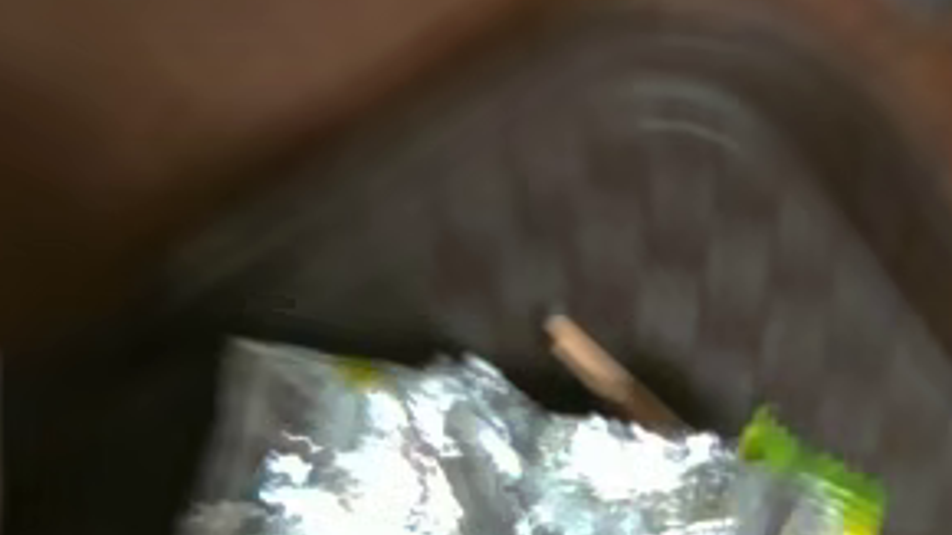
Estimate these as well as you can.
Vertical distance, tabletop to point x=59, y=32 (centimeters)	0
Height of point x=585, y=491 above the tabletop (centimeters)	3
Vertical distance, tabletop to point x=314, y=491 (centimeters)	3
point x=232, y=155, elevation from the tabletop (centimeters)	0
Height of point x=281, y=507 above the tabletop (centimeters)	3
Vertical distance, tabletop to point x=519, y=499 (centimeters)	3
